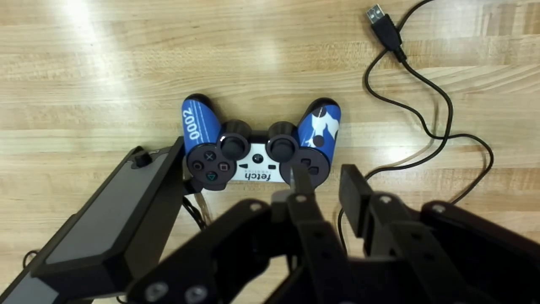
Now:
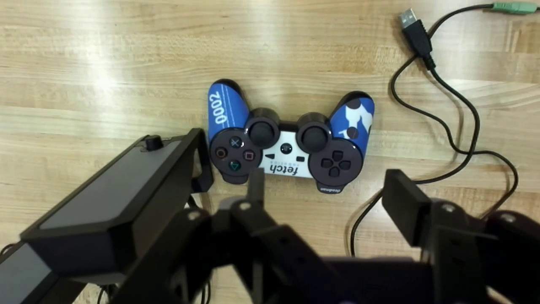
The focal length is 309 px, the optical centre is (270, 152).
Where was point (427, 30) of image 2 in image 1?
[396, 23]
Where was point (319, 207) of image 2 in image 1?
hidden
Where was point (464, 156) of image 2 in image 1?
[440, 140]
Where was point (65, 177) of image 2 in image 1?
[69, 190]
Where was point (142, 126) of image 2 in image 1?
[132, 138]
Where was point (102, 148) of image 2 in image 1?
[98, 161]
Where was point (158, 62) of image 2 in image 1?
[137, 77]
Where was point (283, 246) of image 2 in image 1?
on the gripper
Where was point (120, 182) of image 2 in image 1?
[113, 206]
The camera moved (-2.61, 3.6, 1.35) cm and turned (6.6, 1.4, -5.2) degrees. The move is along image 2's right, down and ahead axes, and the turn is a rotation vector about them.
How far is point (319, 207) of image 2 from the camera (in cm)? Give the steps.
Same point in image 1: hidden, so can't triangulate
Estimated depth: about 33.2 cm
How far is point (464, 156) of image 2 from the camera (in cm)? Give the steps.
Same point in image 1: (440, 140)
Lens distortion: small
Without the rotation = (440, 140) rotated by (-6.6, -1.4, 5.2) degrees = (430, 191)
Shift in y = 191 - 156 = 35 px
Pixels from centre = 191 - 152 = 39 px
Depth = (focal length * move down - pixels from centre * move ahead) / shift = (309 * 3.6 - 39 * 1.35) / 35 = (1112.4 - 52.65) / 35 = 1059.75 / 35 = 30.3 cm
